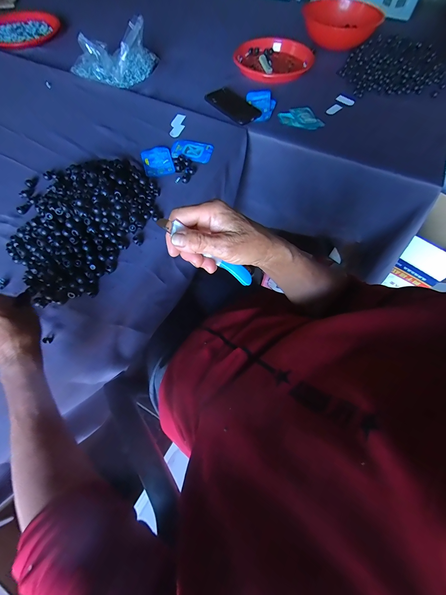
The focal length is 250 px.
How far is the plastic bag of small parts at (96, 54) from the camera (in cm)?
68.6
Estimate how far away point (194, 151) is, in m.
0.573
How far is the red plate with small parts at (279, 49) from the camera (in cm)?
74.4
